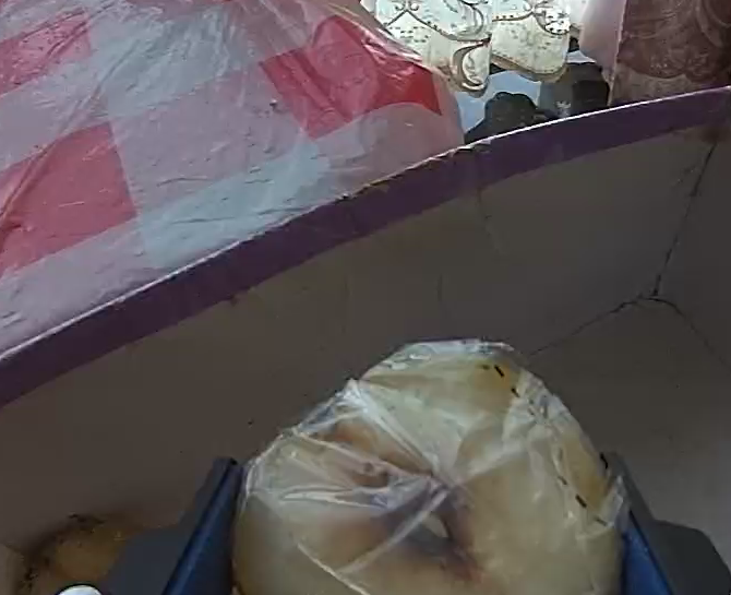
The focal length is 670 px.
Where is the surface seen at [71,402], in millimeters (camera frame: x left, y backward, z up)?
(81, -170, -28)

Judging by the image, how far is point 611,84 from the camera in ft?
3.56

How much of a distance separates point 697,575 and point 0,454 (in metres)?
0.17

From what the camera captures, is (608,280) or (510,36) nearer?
(608,280)

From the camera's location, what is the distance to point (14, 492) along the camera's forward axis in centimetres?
18.1

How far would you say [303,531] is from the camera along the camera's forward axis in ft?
0.32

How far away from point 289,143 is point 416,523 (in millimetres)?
136

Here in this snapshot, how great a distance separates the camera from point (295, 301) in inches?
7.46

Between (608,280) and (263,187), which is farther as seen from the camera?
(608,280)

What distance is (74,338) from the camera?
0.523 ft

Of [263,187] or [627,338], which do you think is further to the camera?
[627,338]

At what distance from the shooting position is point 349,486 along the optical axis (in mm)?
101

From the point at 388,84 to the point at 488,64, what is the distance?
37.85 inches

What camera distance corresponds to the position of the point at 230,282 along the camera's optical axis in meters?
0.17

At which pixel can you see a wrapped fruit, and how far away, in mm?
(429,525), 93 mm

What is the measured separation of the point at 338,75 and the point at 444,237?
0.217ft

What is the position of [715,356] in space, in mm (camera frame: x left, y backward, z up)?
(-152, -265, -26)

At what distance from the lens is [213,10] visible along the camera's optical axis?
0.851ft
